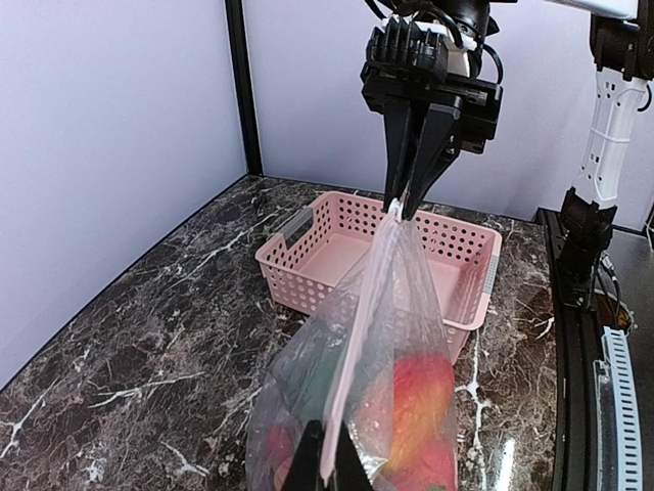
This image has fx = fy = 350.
Quick one: depth of the point at (504, 15)?
Answer:
About 0.499 m.
Give me the range from the camera to the point at (159, 374).
Answer:
About 0.402 m.
Is the point at (339, 255) further away from the camera than the point at (515, 370)? Yes or no?
Answer:
Yes.
